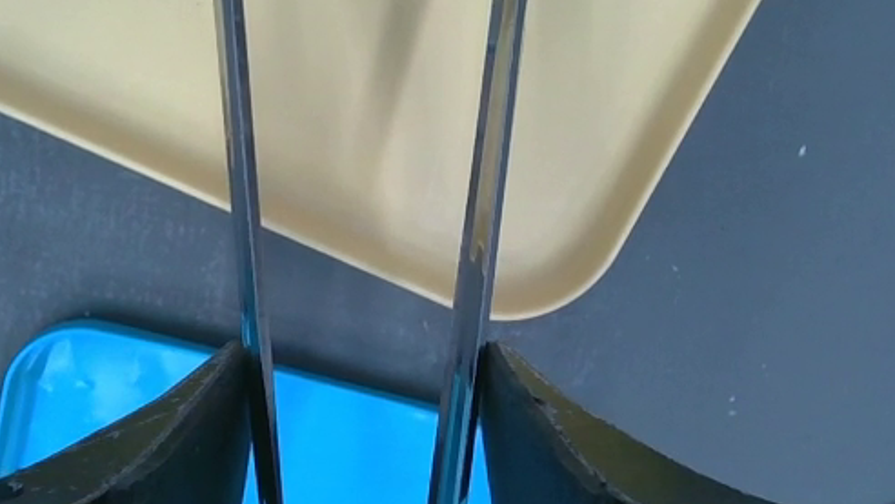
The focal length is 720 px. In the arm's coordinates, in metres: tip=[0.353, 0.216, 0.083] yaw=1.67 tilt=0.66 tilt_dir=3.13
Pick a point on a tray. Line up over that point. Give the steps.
Tray: at (350, 37)
Going straight down, the gripper lands at: (351, 280)
Error right in the image: about -0.001 m
Error up in the image: about 0.069 m
Image right, in the arm's axes = (cos(yaw), sin(yaw)) = (cos(1.67), sin(1.67)) = (-0.099, 0.995)
Image up, in the arm's axes = (-sin(yaw), cos(yaw)) = (-0.995, -0.099)
Move = error right * image right + error up * image up = -0.001 * (-0.099, 0.995) + 0.069 * (-0.995, -0.099) = (-0.069, -0.008) m
New position = tip + move = (0.353, 0.216) + (-0.069, -0.008) = (0.284, 0.208) m
Distance to move = sqrt((-0.069)^2 + (-0.008)^2) = 0.069 m
Lined up already (within 0.02 m)? 0.069 >= 0.02, so no
